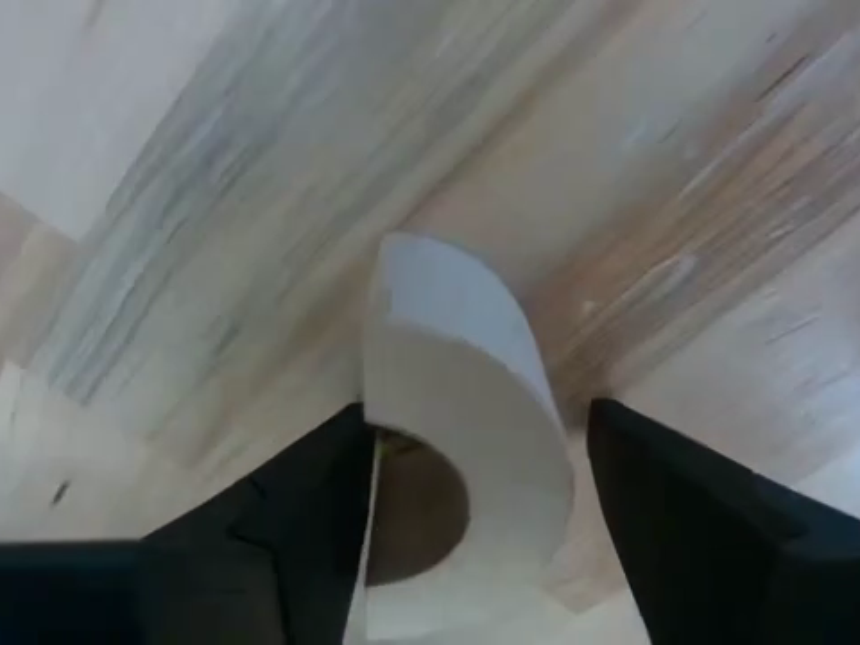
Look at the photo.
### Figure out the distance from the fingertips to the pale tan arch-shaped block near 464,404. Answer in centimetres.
About 2.9 centimetres.

